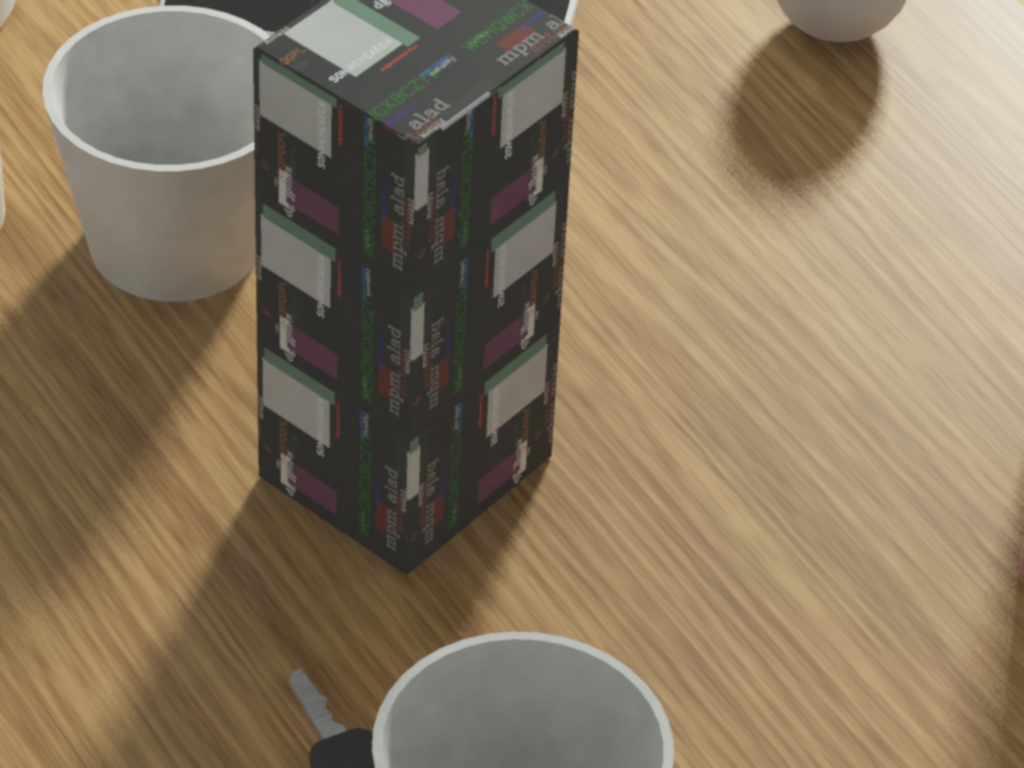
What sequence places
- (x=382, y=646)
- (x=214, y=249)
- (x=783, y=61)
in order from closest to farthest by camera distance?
(x=382, y=646) → (x=214, y=249) → (x=783, y=61)

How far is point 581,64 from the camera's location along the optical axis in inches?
58.72

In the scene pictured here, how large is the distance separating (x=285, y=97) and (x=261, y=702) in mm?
204

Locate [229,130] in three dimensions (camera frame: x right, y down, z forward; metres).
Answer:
(-0.104, -0.094, 1.409)

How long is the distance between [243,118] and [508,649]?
0.307 meters

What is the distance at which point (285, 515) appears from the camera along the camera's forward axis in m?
1.315

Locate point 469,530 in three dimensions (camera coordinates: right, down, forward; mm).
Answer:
(-15, 50, 1313)

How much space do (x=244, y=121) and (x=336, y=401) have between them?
17.4 cm

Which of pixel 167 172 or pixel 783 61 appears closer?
pixel 167 172

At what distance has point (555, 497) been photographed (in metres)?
1.326

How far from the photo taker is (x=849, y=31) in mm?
1482

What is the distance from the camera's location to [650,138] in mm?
1462

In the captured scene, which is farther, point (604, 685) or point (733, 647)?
point (733, 647)

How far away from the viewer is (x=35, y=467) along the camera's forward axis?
4.353 ft

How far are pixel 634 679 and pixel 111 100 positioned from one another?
14.05 inches

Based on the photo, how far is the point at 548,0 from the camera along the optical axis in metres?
1.506

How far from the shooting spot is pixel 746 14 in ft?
4.977
